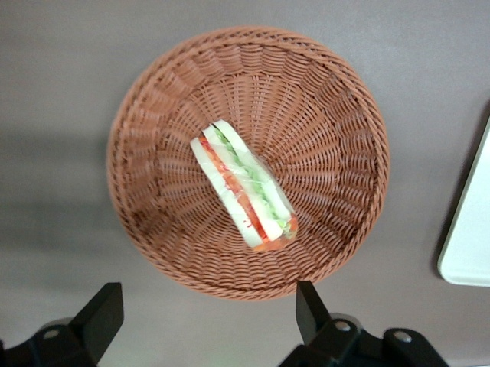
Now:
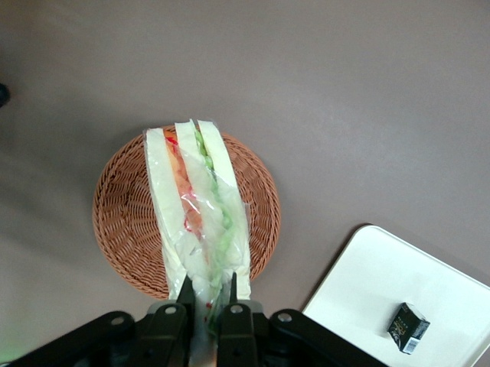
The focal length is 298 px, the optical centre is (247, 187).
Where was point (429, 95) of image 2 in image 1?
out of view
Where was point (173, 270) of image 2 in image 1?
moved
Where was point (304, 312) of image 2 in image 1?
[445, 247]
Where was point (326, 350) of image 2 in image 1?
on the gripper
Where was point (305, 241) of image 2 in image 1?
[420, 151]
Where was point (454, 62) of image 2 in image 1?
out of view
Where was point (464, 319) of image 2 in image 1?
out of view
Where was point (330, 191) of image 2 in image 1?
[437, 62]
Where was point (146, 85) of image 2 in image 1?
[113, 12]
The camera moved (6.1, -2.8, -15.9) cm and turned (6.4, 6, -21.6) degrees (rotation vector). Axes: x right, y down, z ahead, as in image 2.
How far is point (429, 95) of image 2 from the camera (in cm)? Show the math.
In image 1: out of view, so can't triangulate
Depth ≈ 49.4 cm
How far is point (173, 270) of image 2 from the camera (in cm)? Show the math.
In image 1: it moved, so can't triangulate
Depth ≈ 16.0 cm
